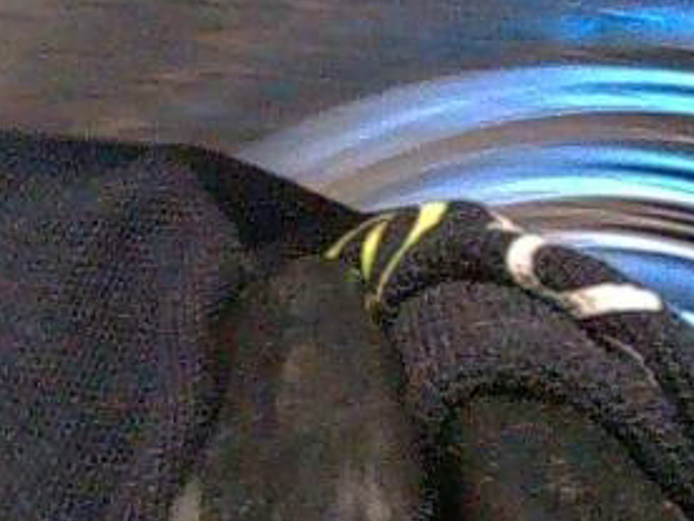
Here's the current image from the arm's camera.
Estimate how far from the lens the spot at <66, 290> is.
Around 9.6 centimeters.
Need to know if the spot at <182, 225> is further from the camera than the spot at <323, 336>. Answer yes or no.
Yes.
how far apart the spot at <599, 182> and the spot at <182, 225>
It comes to 44.6 centimeters.
How far is the spot at <119, 313> from the spot at <323, 336>?
Just about 3.1 centimeters.
Who is nearer to the camera, the spot at <458, 408> or the spot at <119, 313>?
The spot at <458, 408>, by the look of it.
Does the spot at <599, 182> fall at a range of less than 100 centimeters from the camera? Answer yes or no.
Yes.
Distance from camera to the spot at <406, 333>: does it exceed 20 centimeters? Answer yes or no.
No.
Tell me how far it is between the spot at <406, 333> and the spot at <66, 290>.
Roughly 3.7 centimeters.
